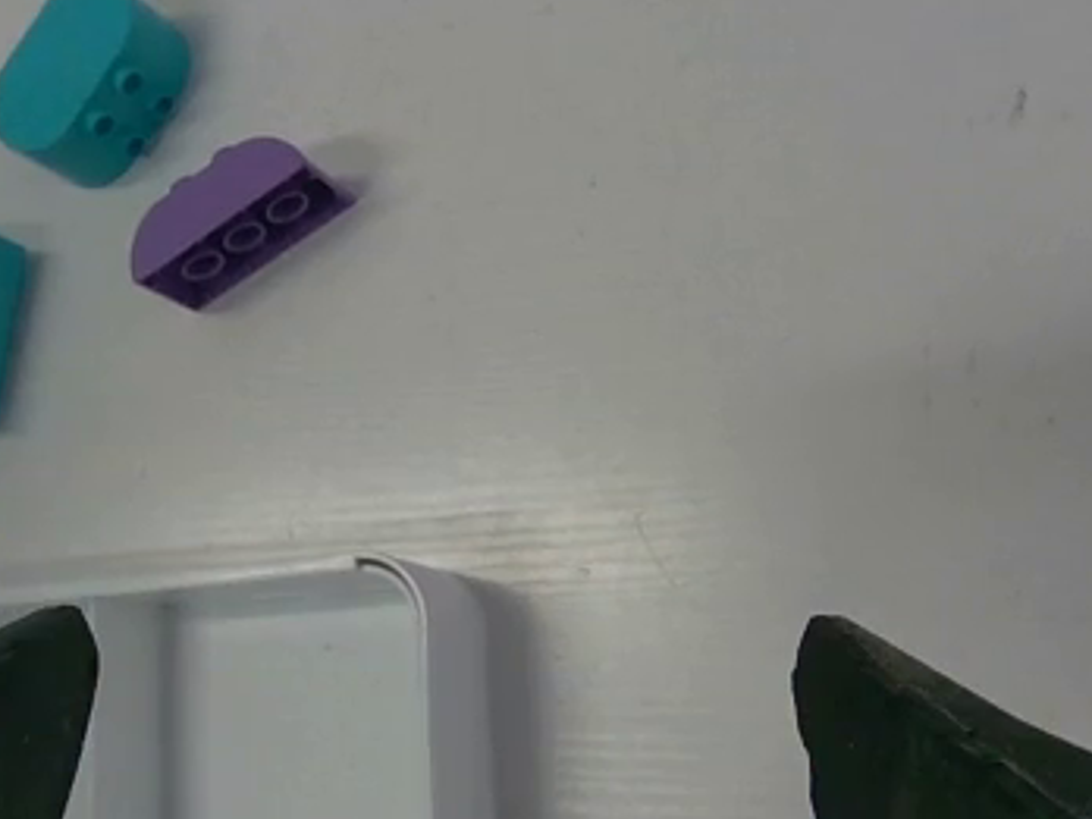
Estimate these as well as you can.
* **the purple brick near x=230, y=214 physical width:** 3.6 centimeters.
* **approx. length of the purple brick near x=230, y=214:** 6.1 centimeters.
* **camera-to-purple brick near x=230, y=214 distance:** 35.1 centimeters.
